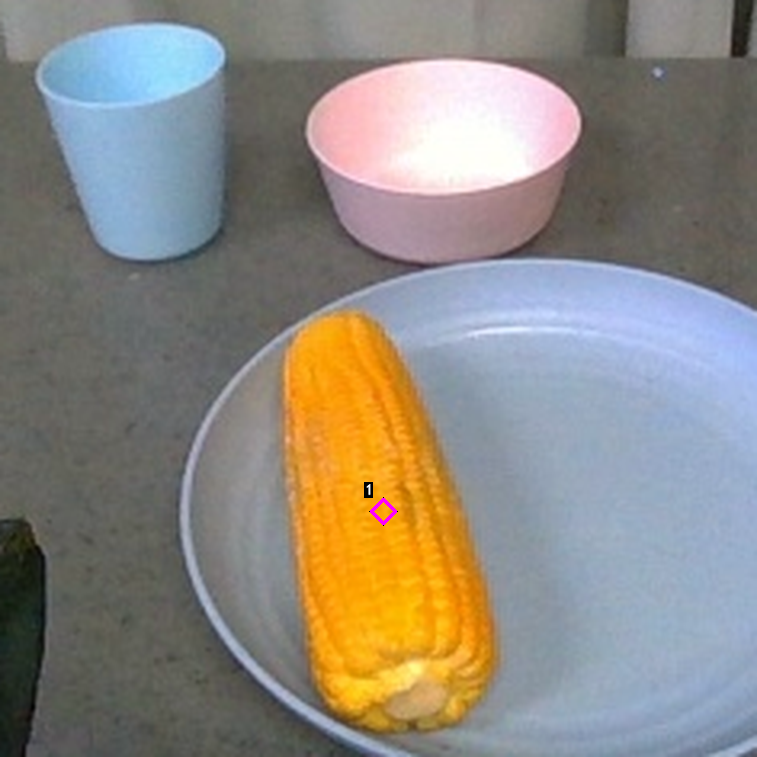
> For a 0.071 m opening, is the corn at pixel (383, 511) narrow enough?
Yes.
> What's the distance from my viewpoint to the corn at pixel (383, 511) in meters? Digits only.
0.360
